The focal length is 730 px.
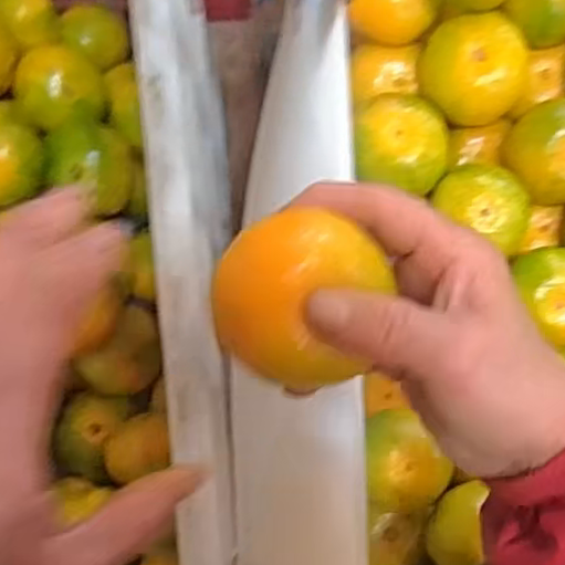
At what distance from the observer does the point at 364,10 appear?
49.5 cm

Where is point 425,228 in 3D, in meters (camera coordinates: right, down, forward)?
(0.053, -0.019, 0.270)

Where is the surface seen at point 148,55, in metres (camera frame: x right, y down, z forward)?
(-0.058, -0.100, 0.357)

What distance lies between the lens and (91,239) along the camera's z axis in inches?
8.40

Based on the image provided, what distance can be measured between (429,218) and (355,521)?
0.153 metres

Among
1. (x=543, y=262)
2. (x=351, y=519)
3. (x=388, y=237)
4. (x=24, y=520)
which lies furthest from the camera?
(x=543, y=262)

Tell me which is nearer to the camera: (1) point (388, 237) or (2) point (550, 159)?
(1) point (388, 237)

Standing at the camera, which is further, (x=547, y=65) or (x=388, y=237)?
(x=547, y=65)

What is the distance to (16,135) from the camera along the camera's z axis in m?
0.532

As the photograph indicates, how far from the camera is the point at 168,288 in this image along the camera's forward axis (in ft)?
1.088

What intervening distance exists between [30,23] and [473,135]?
0.344m

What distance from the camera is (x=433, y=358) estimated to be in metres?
0.242

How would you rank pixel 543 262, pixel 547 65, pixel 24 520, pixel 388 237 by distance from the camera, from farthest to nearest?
1. pixel 547 65
2. pixel 543 262
3. pixel 388 237
4. pixel 24 520

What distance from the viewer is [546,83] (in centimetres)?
49.7

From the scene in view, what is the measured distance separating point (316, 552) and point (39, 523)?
16.3cm

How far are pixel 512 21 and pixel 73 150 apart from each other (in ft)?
1.037

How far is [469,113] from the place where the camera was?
475 mm

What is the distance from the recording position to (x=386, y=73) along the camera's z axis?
1.665 ft

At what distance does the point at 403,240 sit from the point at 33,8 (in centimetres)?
44.4

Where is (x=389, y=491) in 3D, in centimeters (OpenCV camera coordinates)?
(6.4, 12.5, 42.0)

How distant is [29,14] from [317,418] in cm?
41.8

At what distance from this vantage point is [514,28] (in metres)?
0.475

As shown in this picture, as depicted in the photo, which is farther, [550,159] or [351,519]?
[550,159]
